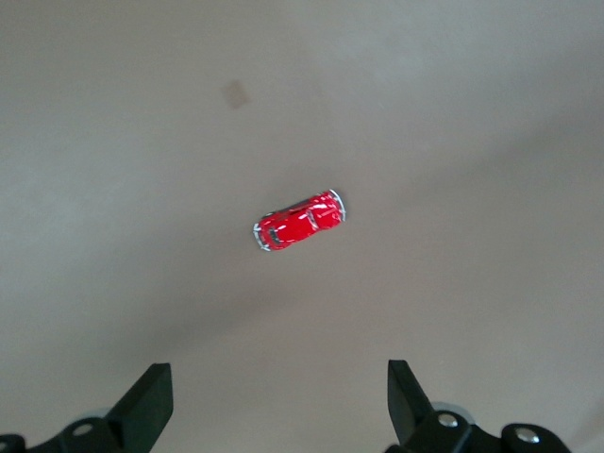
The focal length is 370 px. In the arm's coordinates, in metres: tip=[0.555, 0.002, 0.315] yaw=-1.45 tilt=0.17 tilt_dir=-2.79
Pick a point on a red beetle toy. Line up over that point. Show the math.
Red beetle toy: pixel (281, 228)
Spot straight below the gripper: (286, 220)
Gap right in the picture ≈ -0.005 m
Gap up in the picture ≈ -0.010 m
Picture right, in the arm's axes = (cos(yaw), sin(yaw)) = (cos(-1.45), sin(-1.45)) = (0.121, -0.993)
Picture up, in the arm's axes = (-sin(yaw), cos(yaw)) = (0.993, 0.121)
Move = gap right * picture right + gap up * picture up = -0.005 * (0.121, -0.993) + (-0.010) * (0.993, 0.121) = (-0.011, 0.004) m
Target = tip + move = (0.555, 0.002) + (-0.011, 0.004) = (0.544, 0.006) m
Length of the move = sqrt((-0.011)^2 + 0.004^2) = 0.012 m
Lined up already (within 0.02 m)? 0.012 < 0.02, so yes
